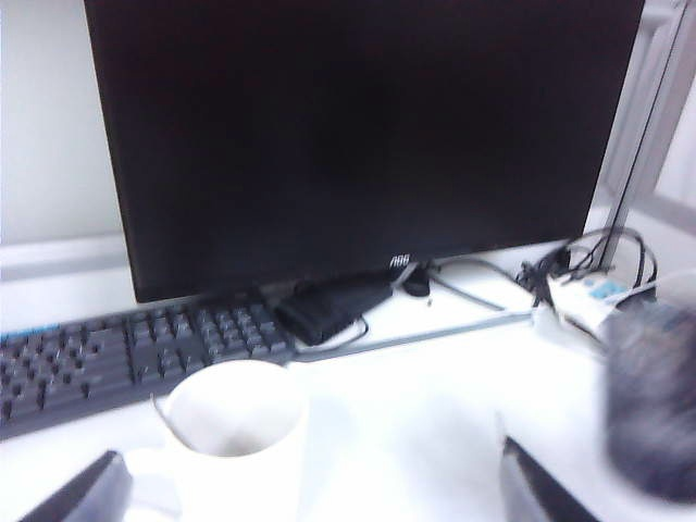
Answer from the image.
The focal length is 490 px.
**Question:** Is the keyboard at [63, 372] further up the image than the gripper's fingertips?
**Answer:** yep

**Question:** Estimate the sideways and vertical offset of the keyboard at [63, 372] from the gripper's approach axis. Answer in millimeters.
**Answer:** left 259 mm and down 226 mm

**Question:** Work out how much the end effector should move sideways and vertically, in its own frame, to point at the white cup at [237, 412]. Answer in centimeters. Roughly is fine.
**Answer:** left 8 cm and down 18 cm

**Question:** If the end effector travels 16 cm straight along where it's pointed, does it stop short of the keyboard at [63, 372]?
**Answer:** yep

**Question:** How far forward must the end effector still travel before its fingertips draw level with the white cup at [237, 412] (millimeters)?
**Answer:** 185 mm

